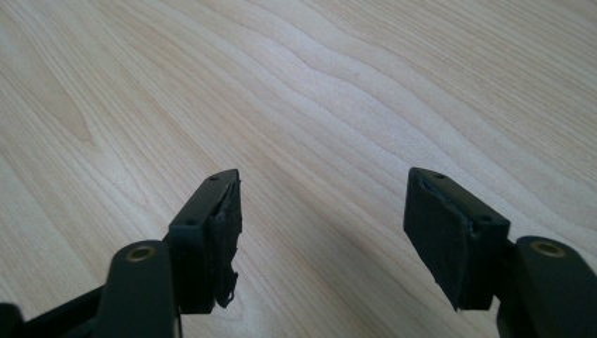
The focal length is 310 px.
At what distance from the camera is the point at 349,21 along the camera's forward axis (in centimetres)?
16.5

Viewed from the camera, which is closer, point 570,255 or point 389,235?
point 570,255

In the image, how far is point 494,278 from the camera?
0.229 ft

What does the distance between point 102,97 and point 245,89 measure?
80 millimetres

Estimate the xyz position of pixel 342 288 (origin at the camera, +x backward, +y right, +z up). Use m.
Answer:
(-0.130, 0.019, -0.051)

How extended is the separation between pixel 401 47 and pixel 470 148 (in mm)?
62

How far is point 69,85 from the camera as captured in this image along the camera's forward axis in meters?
0.170

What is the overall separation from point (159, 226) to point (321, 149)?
8.4 centimetres

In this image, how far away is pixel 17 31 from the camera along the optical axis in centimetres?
18.4

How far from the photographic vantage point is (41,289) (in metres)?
0.141

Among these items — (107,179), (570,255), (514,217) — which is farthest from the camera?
(107,179)

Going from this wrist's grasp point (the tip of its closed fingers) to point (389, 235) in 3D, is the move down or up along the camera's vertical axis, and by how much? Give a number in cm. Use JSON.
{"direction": "down", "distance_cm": 2.3}

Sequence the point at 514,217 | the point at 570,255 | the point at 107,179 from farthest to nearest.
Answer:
the point at 107,179 → the point at 514,217 → the point at 570,255

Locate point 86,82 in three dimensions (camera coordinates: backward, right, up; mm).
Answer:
(-169, -118, 48)

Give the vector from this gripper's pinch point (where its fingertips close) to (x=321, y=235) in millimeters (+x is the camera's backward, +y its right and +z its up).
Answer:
(-24, 2, -23)

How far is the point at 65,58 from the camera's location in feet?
0.574

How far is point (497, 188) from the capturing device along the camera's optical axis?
13.5 centimetres

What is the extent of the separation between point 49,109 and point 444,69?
210 millimetres

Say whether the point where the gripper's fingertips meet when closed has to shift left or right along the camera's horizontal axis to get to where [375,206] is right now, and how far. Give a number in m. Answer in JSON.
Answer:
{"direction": "right", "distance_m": 0.026}

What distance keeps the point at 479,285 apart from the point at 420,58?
12.0 cm

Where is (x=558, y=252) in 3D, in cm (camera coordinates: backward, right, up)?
(-6.4, 5.5, -1.8)

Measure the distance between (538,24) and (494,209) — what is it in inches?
3.92

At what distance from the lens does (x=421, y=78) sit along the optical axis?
0.152 meters

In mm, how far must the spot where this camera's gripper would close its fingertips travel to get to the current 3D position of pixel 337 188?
31

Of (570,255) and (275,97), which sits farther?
(275,97)

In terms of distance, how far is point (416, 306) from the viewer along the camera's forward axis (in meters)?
0.125

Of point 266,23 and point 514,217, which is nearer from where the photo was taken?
point 514,217
